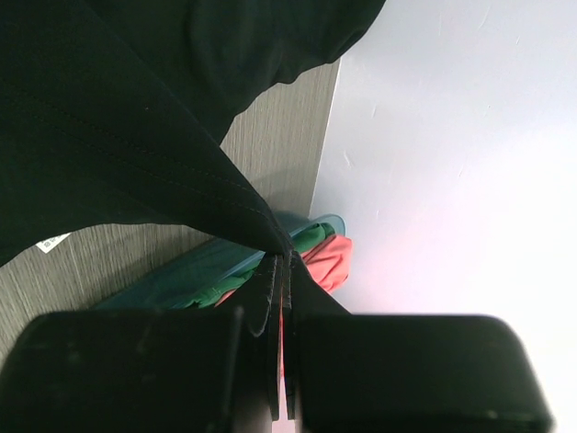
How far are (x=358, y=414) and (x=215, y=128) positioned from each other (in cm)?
26.6

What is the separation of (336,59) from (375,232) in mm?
221

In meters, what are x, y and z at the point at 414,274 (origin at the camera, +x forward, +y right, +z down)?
(0.461, 0.162, 0.074)

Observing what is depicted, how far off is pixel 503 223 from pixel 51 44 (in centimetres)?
40.0

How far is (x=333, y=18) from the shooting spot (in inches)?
13.99

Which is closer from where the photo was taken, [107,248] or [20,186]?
[20,186]

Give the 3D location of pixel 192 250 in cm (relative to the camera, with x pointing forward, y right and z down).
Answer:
(36.1, -9.6, 3.4)

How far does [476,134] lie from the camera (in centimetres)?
35.8

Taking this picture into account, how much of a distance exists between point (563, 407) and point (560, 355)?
0.220 feet

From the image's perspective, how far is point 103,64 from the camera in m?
0.174

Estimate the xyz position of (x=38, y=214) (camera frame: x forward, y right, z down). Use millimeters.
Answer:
(212, -148, -1)

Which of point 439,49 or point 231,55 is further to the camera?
point 439,49

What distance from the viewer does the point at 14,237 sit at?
0.696 feet

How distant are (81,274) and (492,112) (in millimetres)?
390

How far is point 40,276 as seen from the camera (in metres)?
0.251

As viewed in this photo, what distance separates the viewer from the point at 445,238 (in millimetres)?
417

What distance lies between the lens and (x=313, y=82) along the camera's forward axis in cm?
40.1

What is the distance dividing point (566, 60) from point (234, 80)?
0.896 ft

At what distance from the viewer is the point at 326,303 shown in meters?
0.089

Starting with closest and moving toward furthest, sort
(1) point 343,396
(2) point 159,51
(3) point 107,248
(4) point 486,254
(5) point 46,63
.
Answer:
(1) point 343,396
(5) point 46,63
(2) point 159,51
(3) point 107,248
(4) point 486,254

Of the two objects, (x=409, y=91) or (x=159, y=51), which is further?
(x=409, y=91)

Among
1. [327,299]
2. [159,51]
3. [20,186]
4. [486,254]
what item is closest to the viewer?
[327,299]

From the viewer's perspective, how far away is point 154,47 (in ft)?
0.763
